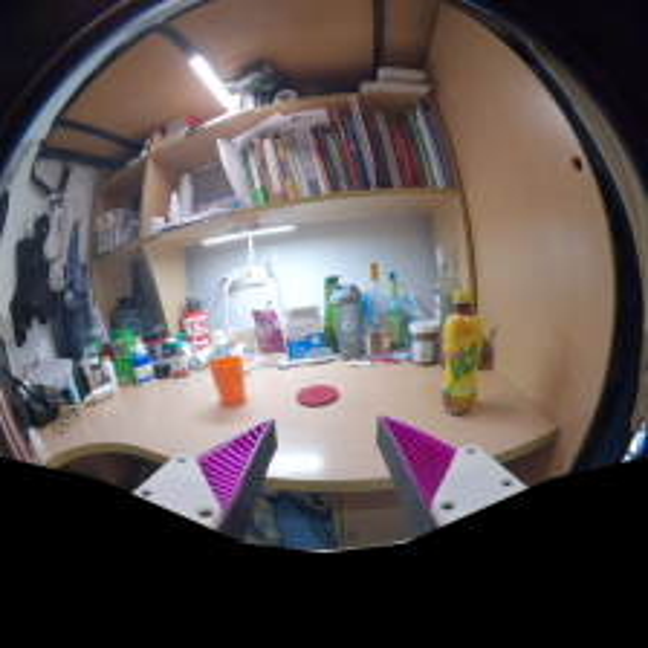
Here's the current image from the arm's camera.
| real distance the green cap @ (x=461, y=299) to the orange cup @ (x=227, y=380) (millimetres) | 465 |
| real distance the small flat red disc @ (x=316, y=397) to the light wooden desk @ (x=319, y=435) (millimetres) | 133 |
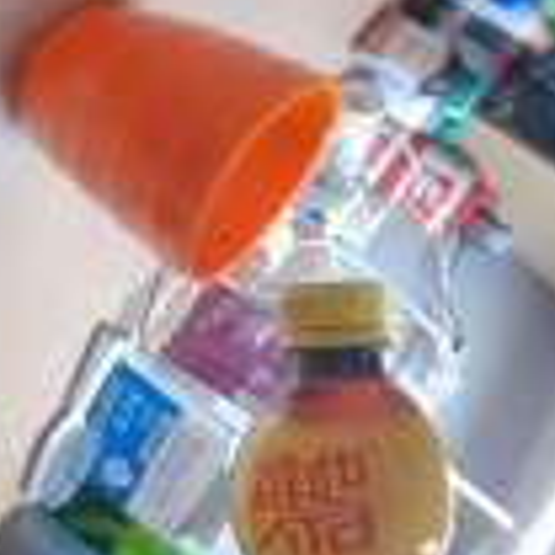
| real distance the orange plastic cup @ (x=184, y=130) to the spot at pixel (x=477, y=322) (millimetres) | 718 |
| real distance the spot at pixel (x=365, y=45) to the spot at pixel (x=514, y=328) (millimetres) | 568 |
